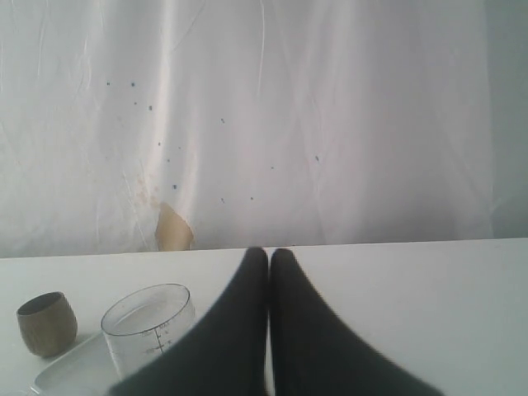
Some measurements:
<question>How far must the jaws travel forward to reach the level of the measuring cup?
(a) 11.2 inches
(b) 5.2 inches</question>
<answer>a</answer>
<question>For a straight-on approach to the measuring cup, what lateral and vertical repositioning does the gripper need first?
(a) left 5.2 inches and down 9.6 inches
(b) left 5.2 inches and up 9.6 inches
(c) right 5.2 inches and up 9.6 inches
(d) right 5.2 inches and down 9.6 inches</question>
<answer>a</answer>
